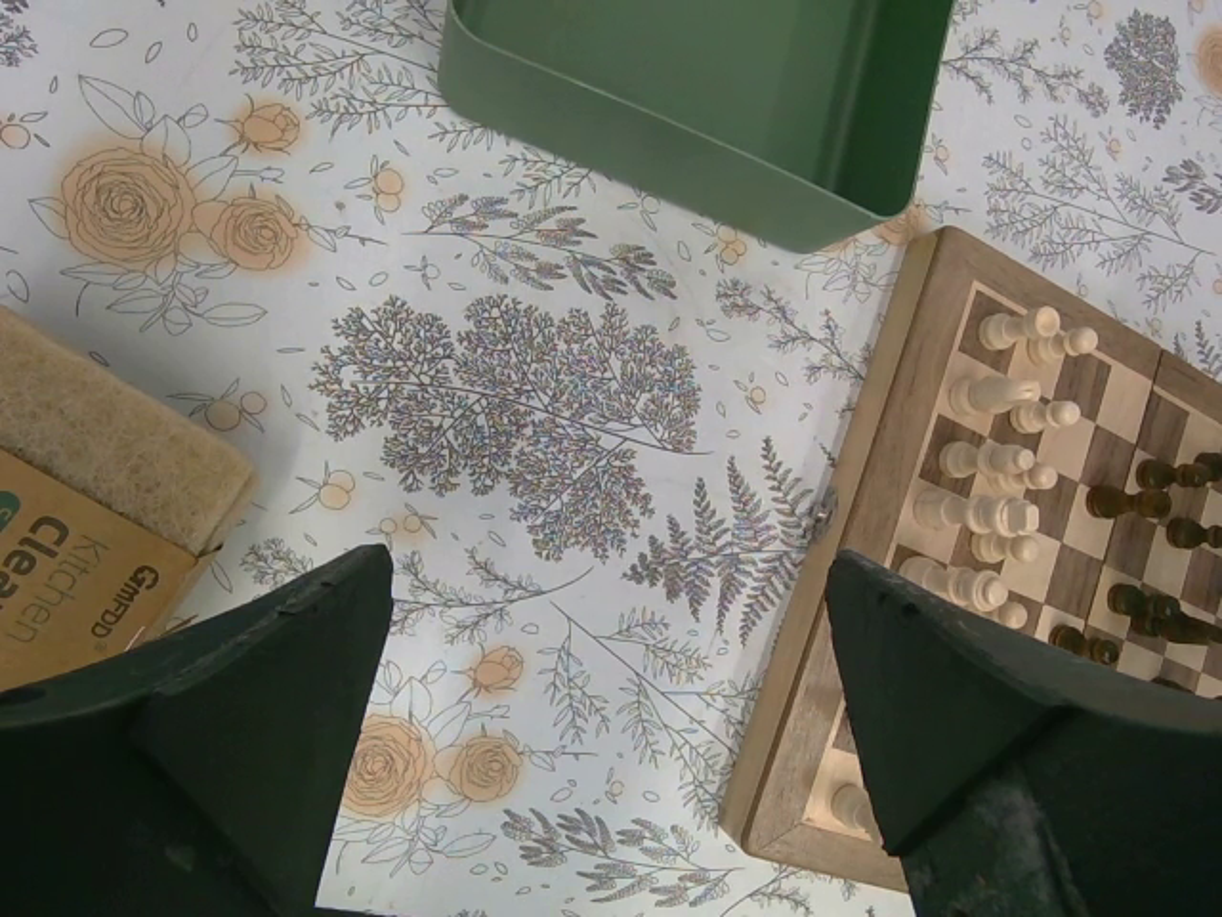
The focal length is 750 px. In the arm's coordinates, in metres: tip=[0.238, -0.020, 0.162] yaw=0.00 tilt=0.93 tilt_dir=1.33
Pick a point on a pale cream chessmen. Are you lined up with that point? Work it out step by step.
Pale cream chessmen: at (1003, 329)
Where the gripper would land if it went straight down: (487, 522)
Offset right in the picture: about 0.225 m
Offset up in the picture: about 0.088 m
Picture right, in the arm's axes = (cos(yaw), sin(yaw)) = (cos(0.00), sin(0.00)) = (1.000, 0.000)
Picture up, in the arm's axes = (-sin(yaw), cos(yaw)) = (0.000, 1.000)
Move = offset right * picture right + offset up * picture up = 0.225 * (1.000, 0.000) + 0.088 * (0.000, 1.000) = (0.225, 0.088) m
Target = tip + move = (0.238, -0.020) + (0.225, 0.088) = (0.463, 0.068) m
Length of the move = sqrt(0.225^2 + 0.088^2) = 0.242 m
Lined up (within 0.02 m)? 0.242 >= 0.02, so no
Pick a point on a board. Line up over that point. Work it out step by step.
Board: at (1148, 405)
Where the gripper would land if it went straight down: (487, 522)
Offset right in the picture: about 0.325 m
Offset up in the picture: about 0.059 m
Picture right, in the arm's axes = (cos(yaw), sin(yaw)) = (cos(0.00), sin(0.00)) = (1.000, 0.000)
Picture up, in the arm's axes = (-sin(yaw), cos(yaw)) = (0.000, 1.000)
Move = offset right * picture right + offset up * picture up = 0.325 * (1.000, 0.000) + 0.059 * (0.000, 1.000) = (0.325, 0.059) m
Target = tip + move = (0.238, -0.020) + (0.325, 0.059) = (0.563, 0.039) m
Length of the move = sqrt(0.325^2 + 0.059^2) = 0.330 m
Lined up to begin with (within 0.02 m)? 0.330 >= 0.02, so no
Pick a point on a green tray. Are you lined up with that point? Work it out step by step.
Green tray: at (774, 115)
Where the gripper would land if it went straight down: (487, 522)
Offset right in the picture: about 0.123 m
Offset up in the picture: about 0.181 m
Picture right, in the arm's axes = (cos(yaw), sin(yaw)) = (cos(0.00), sin(0.00)) = (1.000, 0.000)
Picture up, in the arm's axes = (-sin(yaw), cos(yaw)) = (0.000, 1.000)
Move = offset right * picture right + offset up * picture up = 0.123 * (1.000, 0.000) + 0.181 * (0.000, 1.000) = (0.123, 0.181) m
Target = tip + move = (0.238, -0.020) + (0.123, 0.181) = (0.361, 0.161) m
Length of the move = sqrt(0.123^2 + 0.181^2) = 0.219 m
Lined up (within 0.02 m)? 0.219 >= 0.02, so no
